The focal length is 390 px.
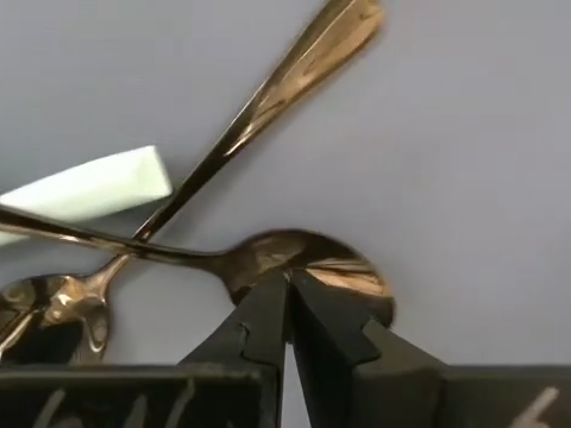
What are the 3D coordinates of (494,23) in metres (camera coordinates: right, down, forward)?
(0.065, -0.060, 0.127)

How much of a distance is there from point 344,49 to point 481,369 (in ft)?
0.338

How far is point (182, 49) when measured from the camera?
109 mm

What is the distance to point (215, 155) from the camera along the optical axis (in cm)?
11.6

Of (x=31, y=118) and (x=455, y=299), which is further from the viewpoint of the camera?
(x=455, y=299)

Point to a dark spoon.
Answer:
(303, 264)

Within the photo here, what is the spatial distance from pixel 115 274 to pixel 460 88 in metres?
0.127

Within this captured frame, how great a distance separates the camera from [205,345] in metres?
0.063

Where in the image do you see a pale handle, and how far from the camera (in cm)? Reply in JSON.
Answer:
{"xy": [89, 192], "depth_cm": 10.3}

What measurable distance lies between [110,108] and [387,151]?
0.088 metres

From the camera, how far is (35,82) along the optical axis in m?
0.103

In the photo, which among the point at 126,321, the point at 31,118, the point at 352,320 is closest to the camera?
the point at 352,320

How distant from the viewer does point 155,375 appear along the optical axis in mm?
34

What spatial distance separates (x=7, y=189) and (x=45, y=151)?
0.017 meters

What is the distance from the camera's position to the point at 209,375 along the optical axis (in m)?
0.034

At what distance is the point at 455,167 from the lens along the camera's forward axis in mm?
137

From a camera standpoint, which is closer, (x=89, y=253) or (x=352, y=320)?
(x=352, y=320)

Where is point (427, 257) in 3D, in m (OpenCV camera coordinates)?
(0.051, 0.016, 0.144)

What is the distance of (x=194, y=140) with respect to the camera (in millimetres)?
116
